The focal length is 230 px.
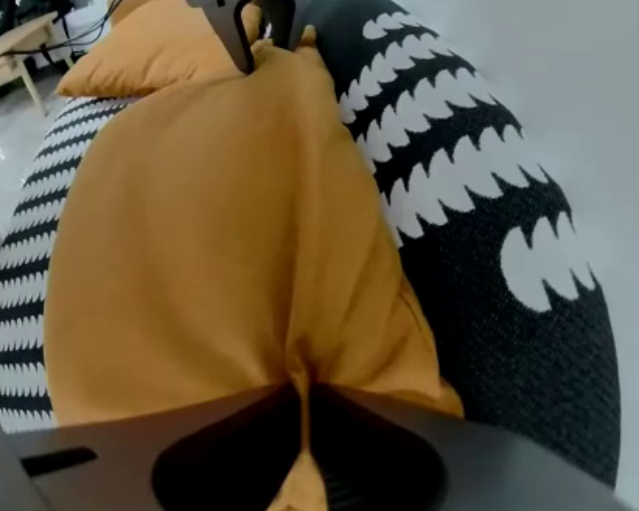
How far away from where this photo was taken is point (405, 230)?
0.16 meters

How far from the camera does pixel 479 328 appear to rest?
4.57 inches

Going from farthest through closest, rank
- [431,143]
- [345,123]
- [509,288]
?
[345,123]
[431,143]
[509,288]

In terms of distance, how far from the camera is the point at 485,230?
0.391 feet

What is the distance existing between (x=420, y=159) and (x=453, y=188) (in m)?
0.03

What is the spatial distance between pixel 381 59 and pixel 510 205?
177 millimetres

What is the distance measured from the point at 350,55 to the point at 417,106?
0.420 ft

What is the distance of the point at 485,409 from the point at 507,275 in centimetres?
7.7

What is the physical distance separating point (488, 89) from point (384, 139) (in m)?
0.09

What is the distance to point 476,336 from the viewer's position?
116 millimetres

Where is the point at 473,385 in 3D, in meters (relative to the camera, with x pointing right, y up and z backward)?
(0.091, -0.074, -0.112)

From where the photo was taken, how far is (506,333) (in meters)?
0.10

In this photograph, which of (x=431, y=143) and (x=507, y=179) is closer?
(x=507, y=179)

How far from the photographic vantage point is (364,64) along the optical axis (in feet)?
0.66

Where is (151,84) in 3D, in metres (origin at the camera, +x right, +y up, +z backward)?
(-0.314, 0.335, -0.337)

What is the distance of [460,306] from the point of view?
0.12 m

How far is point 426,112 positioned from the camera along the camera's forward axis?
150mm

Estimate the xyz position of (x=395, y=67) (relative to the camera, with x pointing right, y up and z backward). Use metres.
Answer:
(0.067, 0.164, -0.173)

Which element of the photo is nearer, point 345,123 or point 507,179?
point 507,179

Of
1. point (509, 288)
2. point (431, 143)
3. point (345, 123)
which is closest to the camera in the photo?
point (509, 288)

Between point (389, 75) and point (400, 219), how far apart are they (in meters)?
0.13

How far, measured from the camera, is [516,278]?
4.10 inches
